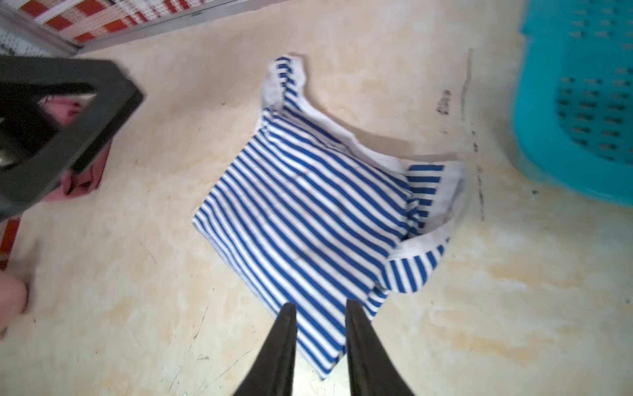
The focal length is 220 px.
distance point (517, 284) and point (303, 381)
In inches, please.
7.5
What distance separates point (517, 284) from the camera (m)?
0.162
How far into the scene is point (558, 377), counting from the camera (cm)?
14.7
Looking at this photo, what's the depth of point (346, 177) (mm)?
204
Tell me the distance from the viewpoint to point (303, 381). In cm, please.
20.1
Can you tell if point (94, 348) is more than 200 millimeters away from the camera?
yes
